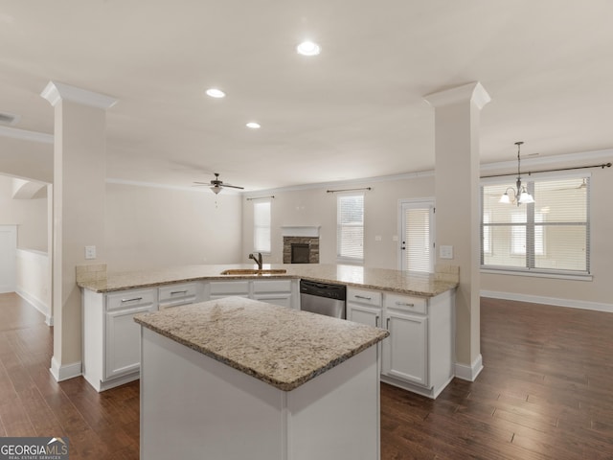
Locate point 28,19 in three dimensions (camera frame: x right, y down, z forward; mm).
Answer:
(-1664, -1257, 1874)

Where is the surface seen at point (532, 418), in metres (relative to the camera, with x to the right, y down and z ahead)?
(1.65, 1.37, 2.29)

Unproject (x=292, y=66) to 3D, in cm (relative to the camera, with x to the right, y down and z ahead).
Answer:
(-11, -126, 242)

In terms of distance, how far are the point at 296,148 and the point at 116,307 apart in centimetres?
326

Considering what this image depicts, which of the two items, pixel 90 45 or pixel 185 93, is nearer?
pixel 90 45

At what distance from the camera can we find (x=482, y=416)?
7.57 ft

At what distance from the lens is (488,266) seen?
6219 mm

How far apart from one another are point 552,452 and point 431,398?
0.79m

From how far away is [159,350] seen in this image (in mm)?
1526

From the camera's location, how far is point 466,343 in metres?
2.85

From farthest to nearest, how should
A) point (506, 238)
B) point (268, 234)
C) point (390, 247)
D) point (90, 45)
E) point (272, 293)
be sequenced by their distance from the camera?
point (268, 234) > point (390, 247) > point (506, 238) > point (272, 293) > point (90, 45)

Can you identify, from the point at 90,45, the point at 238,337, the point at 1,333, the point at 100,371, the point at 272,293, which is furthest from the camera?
the point at 1,333

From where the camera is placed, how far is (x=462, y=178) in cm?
284

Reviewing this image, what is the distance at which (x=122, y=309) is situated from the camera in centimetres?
271

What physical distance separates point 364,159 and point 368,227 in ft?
7.83

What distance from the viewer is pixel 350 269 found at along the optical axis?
3.92 meters

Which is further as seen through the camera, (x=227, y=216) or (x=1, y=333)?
(x=227, y=216)

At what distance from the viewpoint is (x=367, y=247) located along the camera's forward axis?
7.64 m

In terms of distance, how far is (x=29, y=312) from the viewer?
212 inches

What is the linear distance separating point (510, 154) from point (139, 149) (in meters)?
6.06

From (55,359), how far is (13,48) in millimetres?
2627

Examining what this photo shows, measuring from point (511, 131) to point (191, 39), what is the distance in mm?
3945

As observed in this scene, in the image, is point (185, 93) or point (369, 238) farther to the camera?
point (369, 238)
